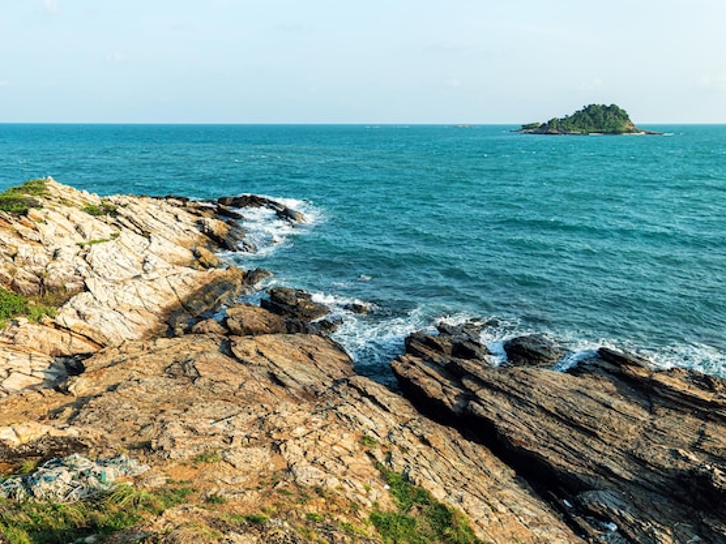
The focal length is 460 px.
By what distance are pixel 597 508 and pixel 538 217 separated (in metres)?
53.4

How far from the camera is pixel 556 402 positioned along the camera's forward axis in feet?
71.4

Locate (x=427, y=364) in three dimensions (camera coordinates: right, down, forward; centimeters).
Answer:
(359, 518, 2568)

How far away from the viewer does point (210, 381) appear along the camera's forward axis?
70.6ft

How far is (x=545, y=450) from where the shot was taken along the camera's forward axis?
19.3m

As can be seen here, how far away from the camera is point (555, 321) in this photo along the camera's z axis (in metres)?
35.3

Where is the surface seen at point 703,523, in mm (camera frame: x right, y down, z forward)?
(11754, 8723, 16186)

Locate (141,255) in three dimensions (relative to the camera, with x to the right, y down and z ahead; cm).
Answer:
(-1798, -137, 3661)

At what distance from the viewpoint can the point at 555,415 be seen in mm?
21108

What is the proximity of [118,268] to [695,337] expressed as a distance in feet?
137

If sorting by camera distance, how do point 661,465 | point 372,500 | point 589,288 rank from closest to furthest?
1. point 372,500
2. point 661,465
3. point 589,288

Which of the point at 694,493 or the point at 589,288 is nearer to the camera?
the point at 694,493

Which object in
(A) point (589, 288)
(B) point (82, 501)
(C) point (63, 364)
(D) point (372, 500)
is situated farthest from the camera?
(A) point (589, 288)

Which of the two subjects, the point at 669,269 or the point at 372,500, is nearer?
the point at 372,500

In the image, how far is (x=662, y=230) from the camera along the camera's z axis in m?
57.0

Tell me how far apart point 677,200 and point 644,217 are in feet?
52.0

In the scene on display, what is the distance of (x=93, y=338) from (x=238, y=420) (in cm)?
1392

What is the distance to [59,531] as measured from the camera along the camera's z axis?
34.9ft

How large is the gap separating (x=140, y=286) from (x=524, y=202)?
61.0 metres

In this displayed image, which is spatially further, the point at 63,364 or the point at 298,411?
the point at 63,364

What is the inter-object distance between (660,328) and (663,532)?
71.8 feet

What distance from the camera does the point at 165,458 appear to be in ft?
50.0

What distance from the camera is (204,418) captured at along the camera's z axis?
18.3 metres
